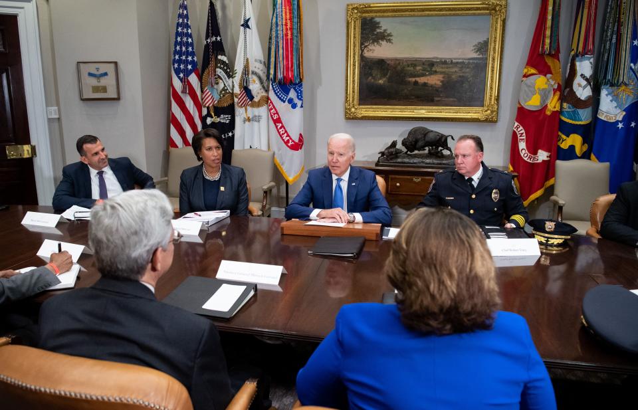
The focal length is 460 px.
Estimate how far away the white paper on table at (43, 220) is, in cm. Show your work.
Opposite edges: (23, 218), (58, 221)
Real span ≈ 21.6 cm
Span in pixels = √((58 - 23)² + (221 - 218)²) = 35 px
Depth = focal length · real span / span in pixels = 460 · 21.6 / 35 = 283.9 cm
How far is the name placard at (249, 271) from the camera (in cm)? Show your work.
Opposite edges: (217, 269), (280, 275)
Real span ≈ 25.9 cm
Span in pixels = √((280 - 217)² + (275 - 269)²) = 63 px
Depth = focal length · real span / span in pixels = 460 · 25.9 / 63 = 189.1 cm
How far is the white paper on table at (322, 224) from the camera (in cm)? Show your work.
Opposite edges: (306, 222), (345, 225)
Real span ≈ 21.8 cm
Span in pixels = √((345 - 306)² + (225 - 222)²) = 39 px
Depth = focal length · real span / span in pixels = 460 · 21.8 / 39 = 257.1 cm
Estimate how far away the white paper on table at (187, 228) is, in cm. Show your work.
Opposite edges: (171, 222), (202, 226)
Real span ≈ 16.5 cm
Span in pixels = √((202 - 171)² + (226 - 222)²) = 31 px
Depth = focal length · real span / span in pixels = 460 · 16.5 / 31 = 244.8 cm
